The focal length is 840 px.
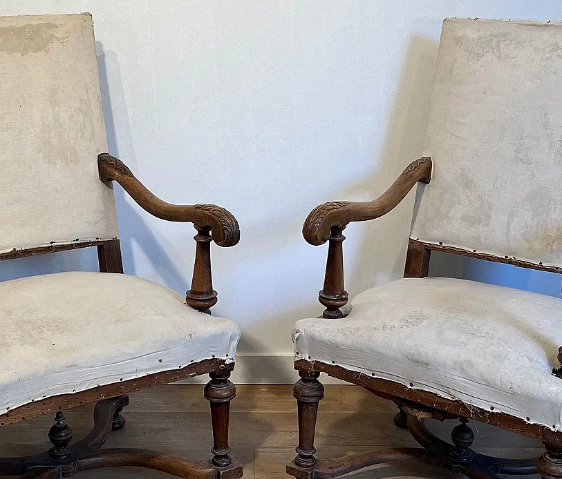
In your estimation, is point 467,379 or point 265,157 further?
point 265,157

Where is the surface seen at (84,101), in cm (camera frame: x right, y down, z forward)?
(-50, -35, 212)

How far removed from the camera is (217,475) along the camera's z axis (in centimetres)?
199

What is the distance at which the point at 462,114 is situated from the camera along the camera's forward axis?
214 centimetres

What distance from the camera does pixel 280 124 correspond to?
2443 millimetres

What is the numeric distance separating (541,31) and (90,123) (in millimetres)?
1146

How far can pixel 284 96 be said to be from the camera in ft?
7.95

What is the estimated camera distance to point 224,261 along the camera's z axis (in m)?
2.55

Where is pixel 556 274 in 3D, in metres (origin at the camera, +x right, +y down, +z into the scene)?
(0.81, 0.10, 2.49)

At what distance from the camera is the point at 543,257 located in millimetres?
2054

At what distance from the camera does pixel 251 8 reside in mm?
2358

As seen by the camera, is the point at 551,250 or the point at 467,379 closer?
the point at 467,379

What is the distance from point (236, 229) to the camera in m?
1.84

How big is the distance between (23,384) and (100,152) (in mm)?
730

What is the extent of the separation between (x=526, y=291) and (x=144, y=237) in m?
1.12

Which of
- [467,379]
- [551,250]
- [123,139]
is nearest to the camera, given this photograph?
[467,379]

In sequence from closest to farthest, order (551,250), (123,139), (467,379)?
(467,379)
(551,250)
(123,139)

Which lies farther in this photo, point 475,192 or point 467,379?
point 475,192

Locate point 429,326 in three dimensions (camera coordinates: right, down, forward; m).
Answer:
(0.32, 0.19, 1.80)

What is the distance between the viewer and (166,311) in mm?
1867

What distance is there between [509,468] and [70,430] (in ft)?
3.64

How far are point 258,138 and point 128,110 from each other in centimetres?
38

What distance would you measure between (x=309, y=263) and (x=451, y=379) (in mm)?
904
